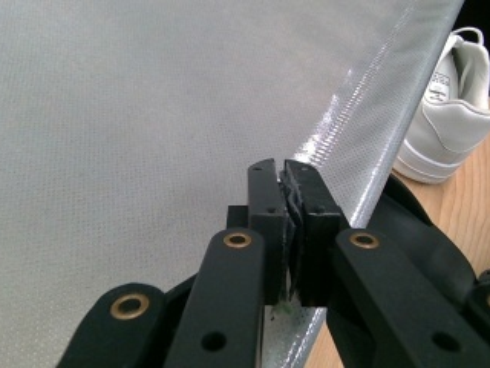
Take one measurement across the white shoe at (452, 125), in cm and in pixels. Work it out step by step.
Physical size ≈ 14.6 cm
Edges: (427, 183), (486, 50)
Size in pixels = √((486 − 427)² + (183 − 50)²) = 145 px
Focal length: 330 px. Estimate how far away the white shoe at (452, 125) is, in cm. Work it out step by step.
Depth = focal length × physical size ÷ size in pixels = 330 × 14.6 ÷ 145 = 33.2 cm
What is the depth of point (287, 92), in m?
0.149
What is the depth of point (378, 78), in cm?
15.3
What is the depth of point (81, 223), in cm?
11.1
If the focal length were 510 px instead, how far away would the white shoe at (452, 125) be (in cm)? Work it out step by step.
Depth = focal length × physical size ÷ size in pixels = 510 × 14.6 ÷ 145 = 51.4 cm
